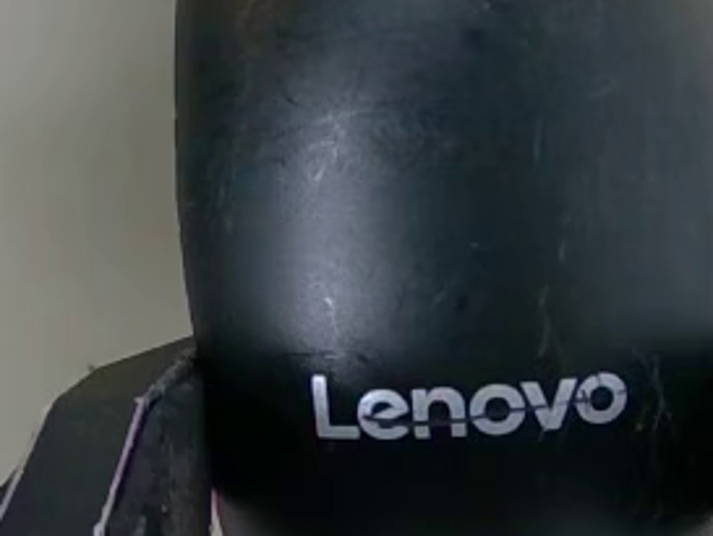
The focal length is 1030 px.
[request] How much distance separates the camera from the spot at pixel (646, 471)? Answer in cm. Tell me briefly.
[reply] Close to 8.5 cm.
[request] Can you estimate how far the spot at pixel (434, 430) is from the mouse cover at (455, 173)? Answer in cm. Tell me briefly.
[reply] 2.1 cm or so.
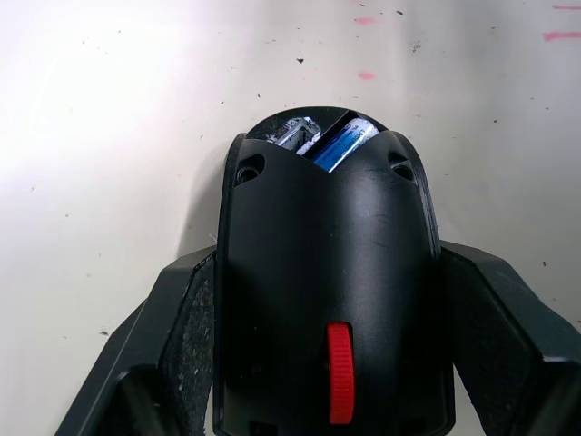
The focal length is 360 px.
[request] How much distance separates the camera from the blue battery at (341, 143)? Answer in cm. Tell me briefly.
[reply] Close to 10.1 cm.
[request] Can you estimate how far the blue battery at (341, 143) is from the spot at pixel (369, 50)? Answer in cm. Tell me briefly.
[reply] 7.0 cm or so.
